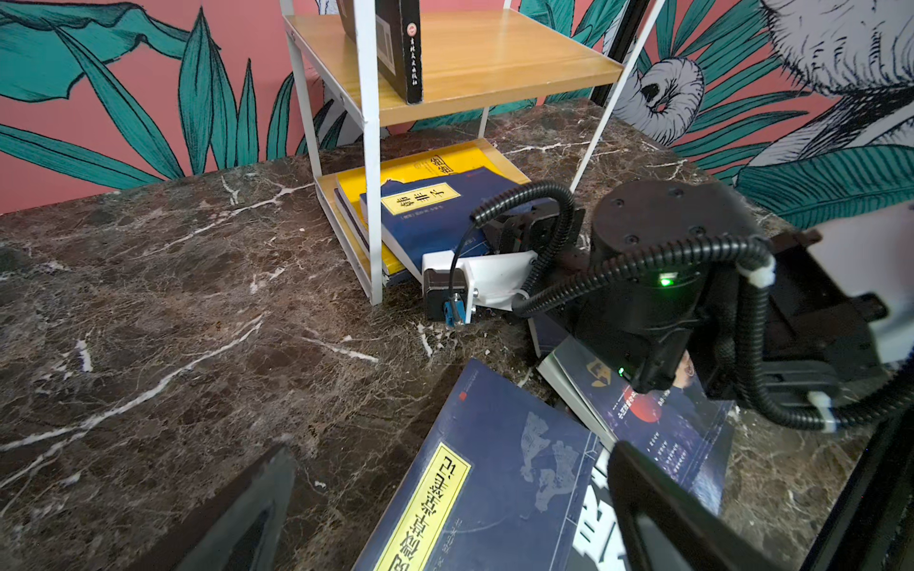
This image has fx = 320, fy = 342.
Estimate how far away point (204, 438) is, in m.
0.273
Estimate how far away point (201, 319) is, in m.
0.337
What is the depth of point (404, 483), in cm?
24.2
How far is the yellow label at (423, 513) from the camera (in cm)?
23.4
